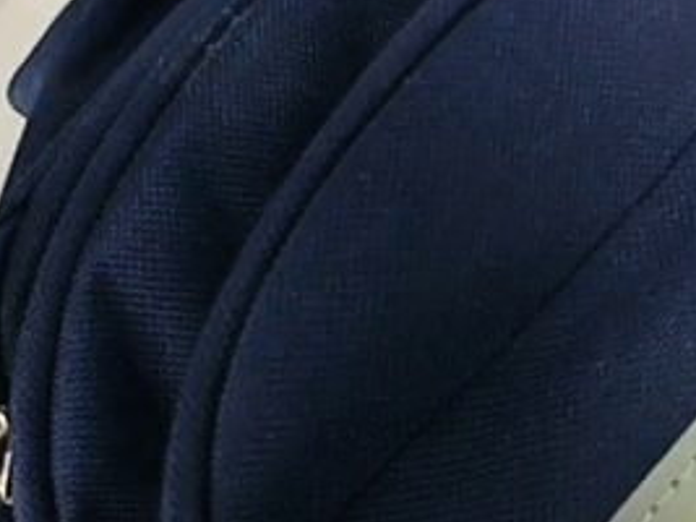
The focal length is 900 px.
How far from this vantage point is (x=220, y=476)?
97 millimetres

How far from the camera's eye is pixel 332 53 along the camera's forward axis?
0.110 meters

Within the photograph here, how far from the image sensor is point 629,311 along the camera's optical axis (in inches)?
3.93

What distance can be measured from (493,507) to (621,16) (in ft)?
0.206

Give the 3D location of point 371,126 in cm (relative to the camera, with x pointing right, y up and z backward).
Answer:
(0.3, 1.6, -10.6)

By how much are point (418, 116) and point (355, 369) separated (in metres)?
0.031

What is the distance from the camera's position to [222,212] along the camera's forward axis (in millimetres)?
106

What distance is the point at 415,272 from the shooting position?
0.102 meters

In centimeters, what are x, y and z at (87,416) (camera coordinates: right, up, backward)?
(-3.0, -1.8, -9.9)

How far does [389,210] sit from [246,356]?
0.077 ft

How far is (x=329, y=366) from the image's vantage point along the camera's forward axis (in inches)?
3.92

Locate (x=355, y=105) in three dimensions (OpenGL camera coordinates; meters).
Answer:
(0.001, 0.019, -0.107)

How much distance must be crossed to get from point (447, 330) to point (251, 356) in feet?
0.072

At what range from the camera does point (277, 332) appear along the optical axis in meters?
0.100

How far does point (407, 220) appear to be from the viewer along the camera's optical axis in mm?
103

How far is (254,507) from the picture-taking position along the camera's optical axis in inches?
3.79

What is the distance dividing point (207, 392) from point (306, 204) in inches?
0.96
